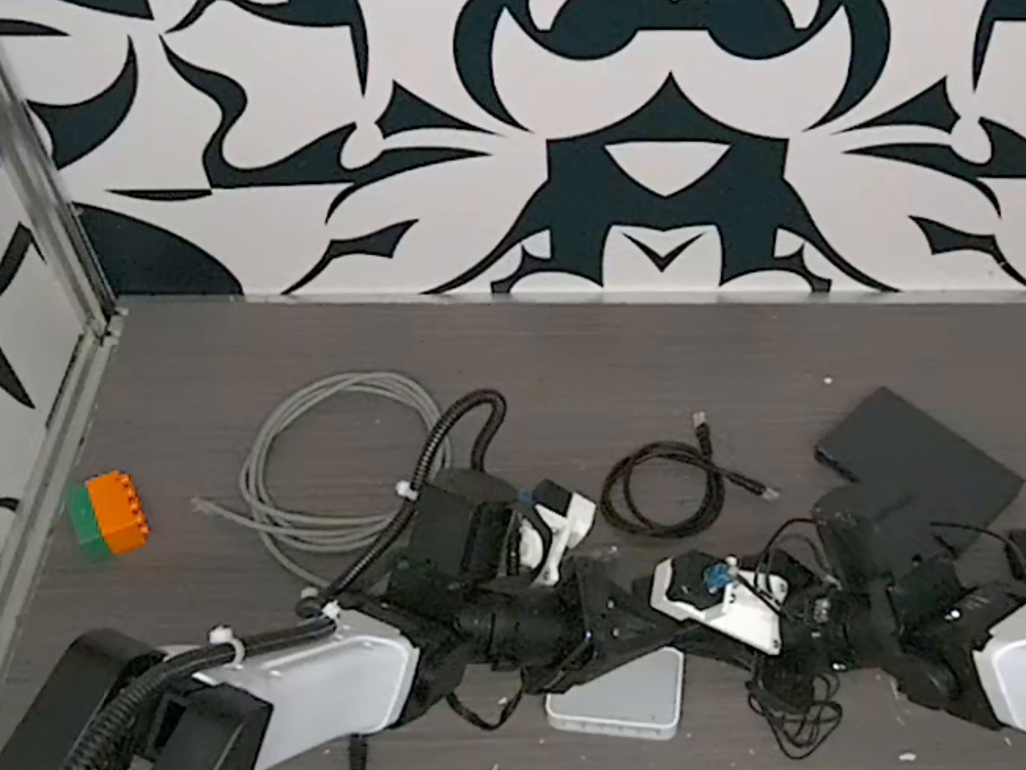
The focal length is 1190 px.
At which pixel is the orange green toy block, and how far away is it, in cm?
(106, 512), 105.2 cm
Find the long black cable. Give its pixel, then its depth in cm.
(359, 742), 92.3 cm
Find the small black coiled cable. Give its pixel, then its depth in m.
(672, 488), 1.096 m
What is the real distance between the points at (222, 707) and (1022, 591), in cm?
44.8
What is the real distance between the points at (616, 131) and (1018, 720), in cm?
68.7
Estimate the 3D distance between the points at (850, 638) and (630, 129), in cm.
56.7
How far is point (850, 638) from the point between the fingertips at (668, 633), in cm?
16.4
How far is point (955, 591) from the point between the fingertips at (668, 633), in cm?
23.1
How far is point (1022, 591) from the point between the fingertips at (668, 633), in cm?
28.1
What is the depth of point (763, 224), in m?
1.242
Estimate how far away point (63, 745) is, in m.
0.441
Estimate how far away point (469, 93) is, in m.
1.106
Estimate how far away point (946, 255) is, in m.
1.259
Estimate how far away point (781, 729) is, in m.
0.934
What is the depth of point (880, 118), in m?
1.134
